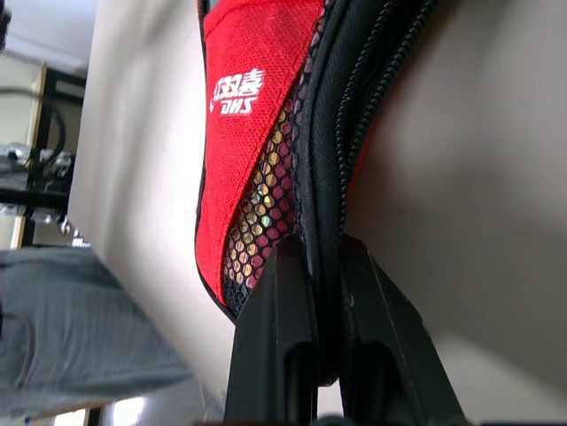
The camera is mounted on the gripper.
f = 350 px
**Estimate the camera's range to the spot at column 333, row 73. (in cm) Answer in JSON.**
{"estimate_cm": 7.7}

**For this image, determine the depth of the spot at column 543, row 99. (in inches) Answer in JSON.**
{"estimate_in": 3.1}

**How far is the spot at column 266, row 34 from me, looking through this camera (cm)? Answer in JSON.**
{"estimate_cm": 12.1}

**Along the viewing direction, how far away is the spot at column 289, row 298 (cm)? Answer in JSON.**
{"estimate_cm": 6.5}

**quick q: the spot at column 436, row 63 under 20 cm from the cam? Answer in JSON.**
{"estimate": true}

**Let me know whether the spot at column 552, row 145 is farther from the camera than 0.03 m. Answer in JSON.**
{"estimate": true}

